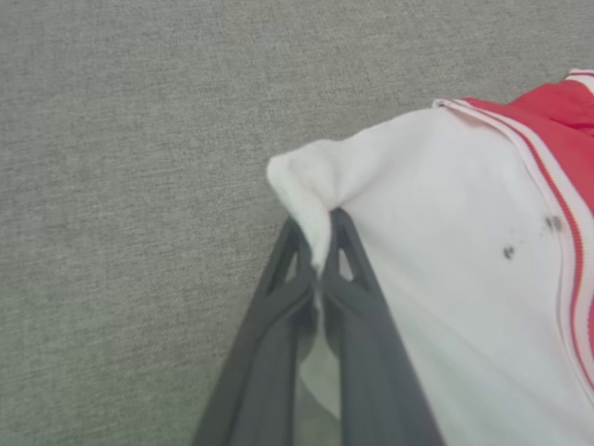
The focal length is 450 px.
<question>Find the distance between the spot at pixel <84, 46> and the camera.</question>
<answer>19.5 cm</answer>
<question>Camera distance of the spot at pixel <220, 34>?</question>
<answer>20.0 cm</answer>
<question>Say how far the spot at pixel <199, 309> is from the spot at pixel <226, 158>.</question>
<answer>5.8 cm</answer>
<question>Which is nearer in depth, the spot at pixel <199, 309> or the spot at pixel <560, 40>?</question>
<answer>the spot at pixel <199, 309></answer>
<question>Let me know the depth of the spot at pixel <54, 18>.</question>
<answer>20.2 cm</answer>
<question>Please verify whether the lens is less than 9 cm from the spot at pixel <226, 158>.</question>
<answer>no</answer>
